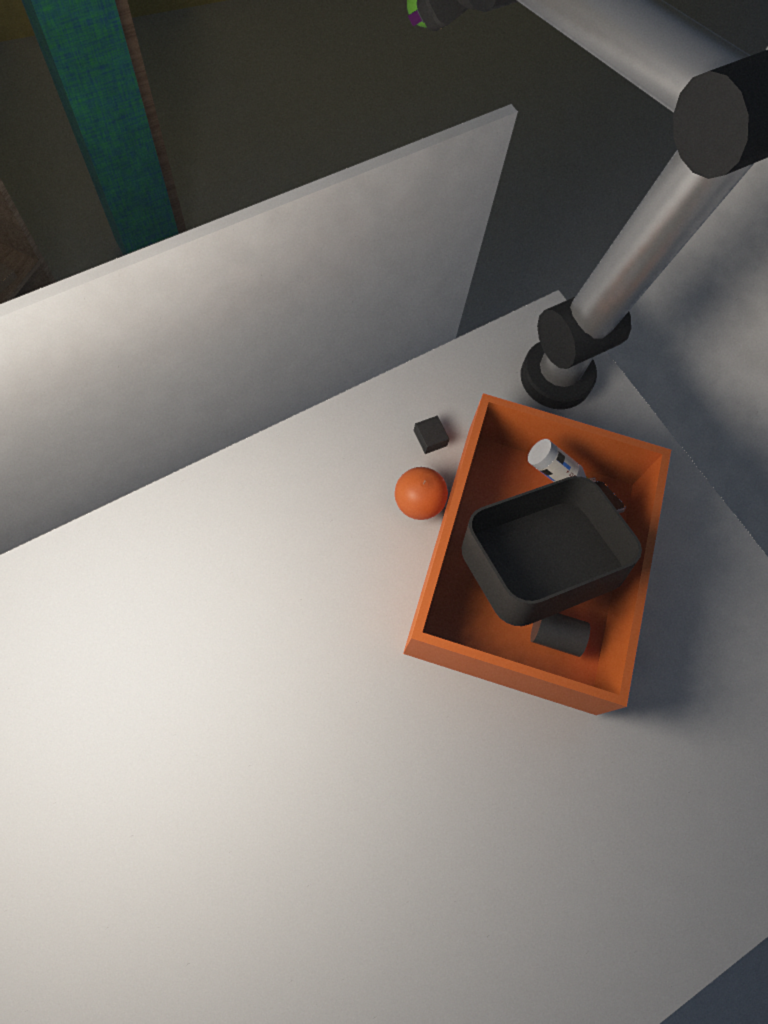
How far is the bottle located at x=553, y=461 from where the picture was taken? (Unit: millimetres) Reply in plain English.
I'd estimate 1082 mm.
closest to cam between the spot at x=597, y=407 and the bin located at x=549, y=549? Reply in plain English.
Closer: the bin located at x=549, y=549
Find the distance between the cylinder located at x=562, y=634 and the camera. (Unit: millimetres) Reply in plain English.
1064 mm or so.
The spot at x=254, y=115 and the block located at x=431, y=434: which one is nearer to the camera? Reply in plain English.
The block located at x=431, y=434.
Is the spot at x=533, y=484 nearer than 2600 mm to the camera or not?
yes
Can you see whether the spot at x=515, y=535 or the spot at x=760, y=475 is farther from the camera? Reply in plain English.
The spot at x=760, y=475, it's more distant.
